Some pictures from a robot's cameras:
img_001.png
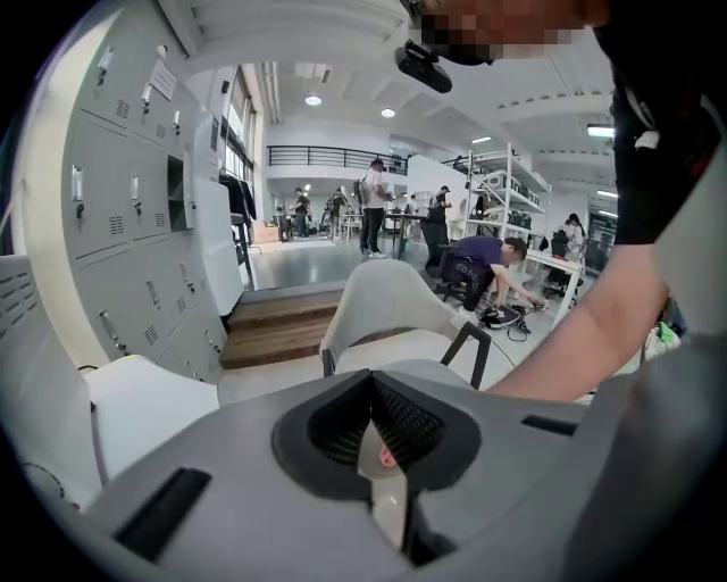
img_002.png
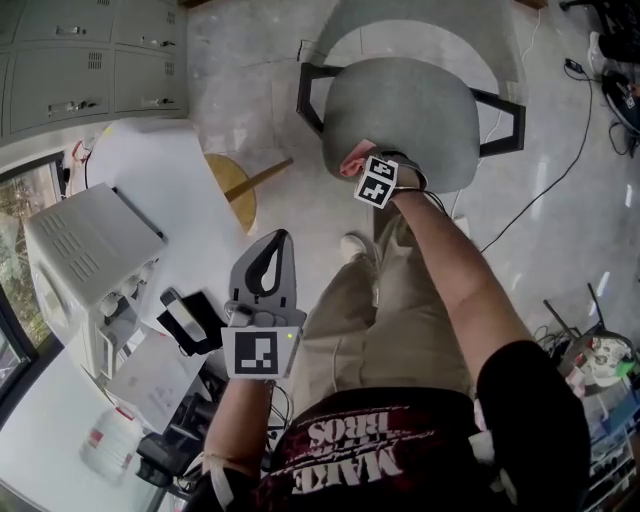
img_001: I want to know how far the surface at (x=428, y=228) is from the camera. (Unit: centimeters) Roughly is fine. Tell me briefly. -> Close to 179 cm.
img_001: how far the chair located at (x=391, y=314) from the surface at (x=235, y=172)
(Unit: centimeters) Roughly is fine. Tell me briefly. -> Around 461 cm, point to point.
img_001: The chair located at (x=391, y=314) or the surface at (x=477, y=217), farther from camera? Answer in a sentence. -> I'd go with the surface at (x=477, y=217).
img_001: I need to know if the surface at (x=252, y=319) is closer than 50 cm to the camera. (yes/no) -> No.
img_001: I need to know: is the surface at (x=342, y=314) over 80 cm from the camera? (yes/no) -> No.
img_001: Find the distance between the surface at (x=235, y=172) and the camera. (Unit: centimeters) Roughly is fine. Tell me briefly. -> About 286 cm.
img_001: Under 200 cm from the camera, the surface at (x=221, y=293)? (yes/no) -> Yes.
